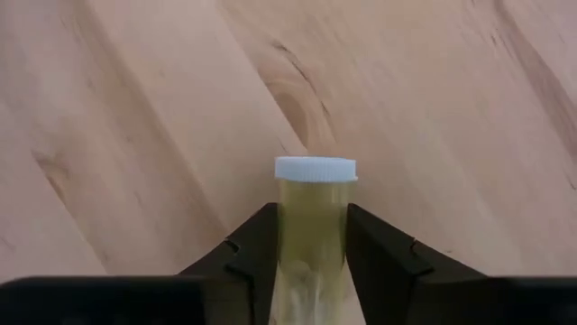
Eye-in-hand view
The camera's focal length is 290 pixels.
1. The white cap, length end to end in inches? Just the number.
1.0
2. What's the distance from my viewpoint to the white cap in inches? Just the number.
3.5
